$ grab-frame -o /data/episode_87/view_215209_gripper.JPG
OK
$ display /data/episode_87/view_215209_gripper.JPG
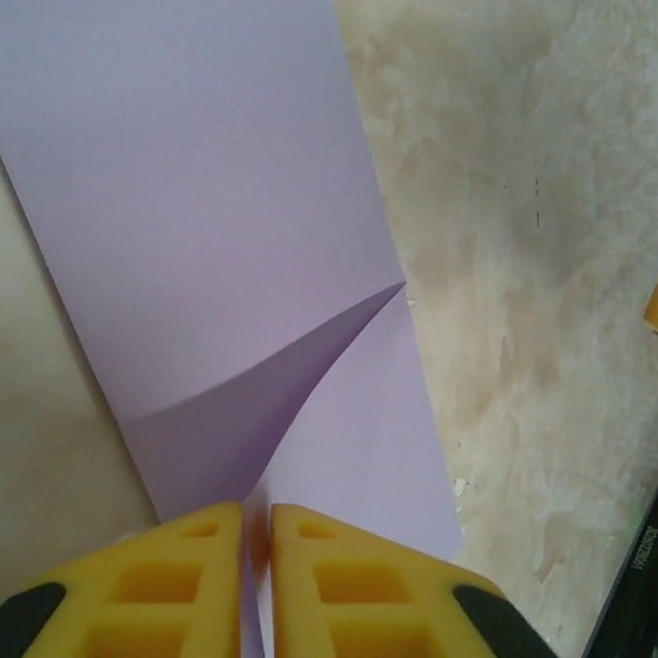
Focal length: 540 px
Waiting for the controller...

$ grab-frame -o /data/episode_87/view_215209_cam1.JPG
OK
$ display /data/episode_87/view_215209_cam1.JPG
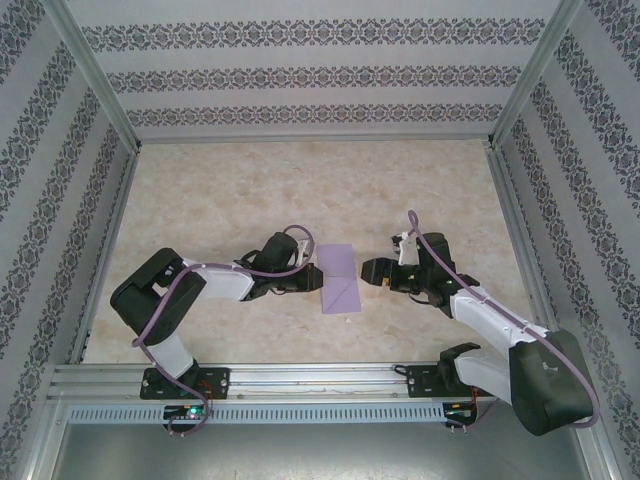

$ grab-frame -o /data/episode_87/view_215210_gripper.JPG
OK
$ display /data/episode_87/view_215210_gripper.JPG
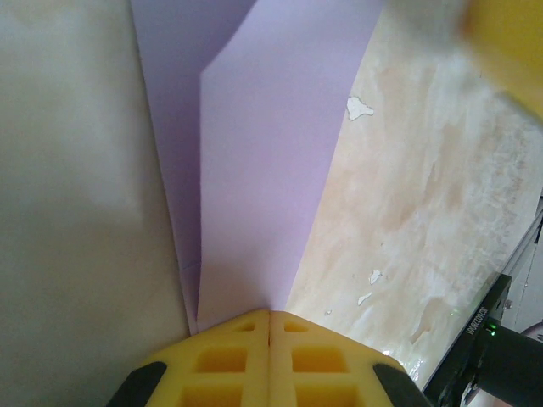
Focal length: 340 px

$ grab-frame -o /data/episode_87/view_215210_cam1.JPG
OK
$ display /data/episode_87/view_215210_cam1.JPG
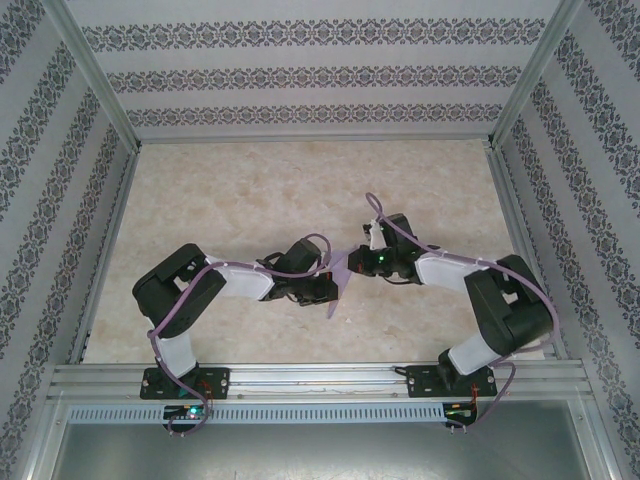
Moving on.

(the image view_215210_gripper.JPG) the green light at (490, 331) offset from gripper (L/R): Right by 8.1 inches
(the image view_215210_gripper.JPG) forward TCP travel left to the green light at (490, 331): 6.1 inches
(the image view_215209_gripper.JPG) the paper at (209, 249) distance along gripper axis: 1.6 inches
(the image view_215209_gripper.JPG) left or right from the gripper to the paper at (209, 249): Left
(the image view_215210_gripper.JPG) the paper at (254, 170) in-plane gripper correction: Left by 0.1 inches, up by 1.8 inches
